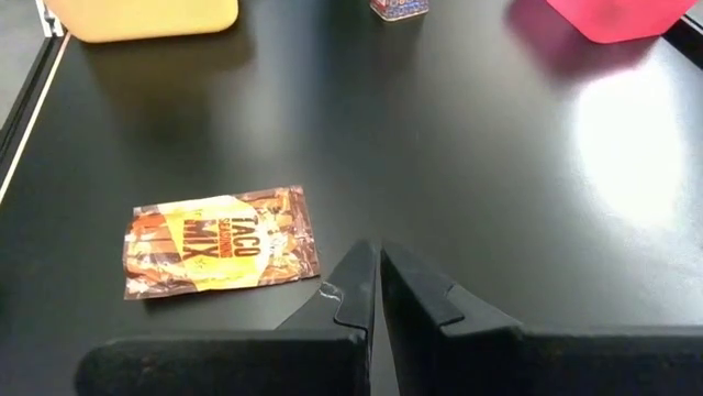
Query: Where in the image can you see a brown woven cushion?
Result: not in frame
Query: If you stretched a string from the spot at (199, 73) straight to the spot at (649, 39), how long would it be? Report lengths in millimetres. Digits only.
Result: 532
Query: what depth is the spot at (549, 142) at
Report lengths in millimetres. Digits only.
Result: 330
